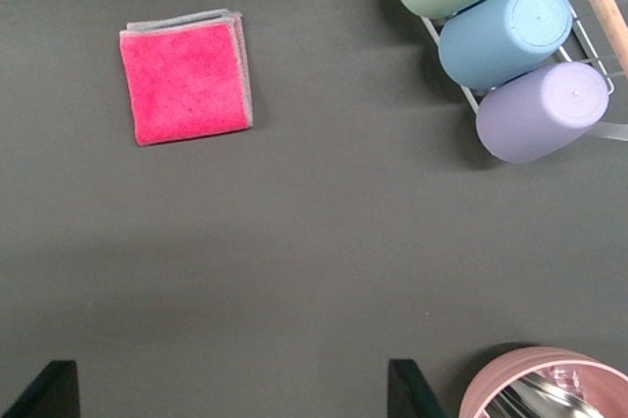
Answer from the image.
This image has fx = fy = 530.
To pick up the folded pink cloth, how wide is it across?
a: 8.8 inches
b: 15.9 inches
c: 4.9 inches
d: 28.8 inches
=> c
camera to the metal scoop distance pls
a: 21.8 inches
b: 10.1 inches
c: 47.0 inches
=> a
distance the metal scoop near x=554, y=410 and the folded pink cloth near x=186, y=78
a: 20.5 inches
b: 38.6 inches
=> a
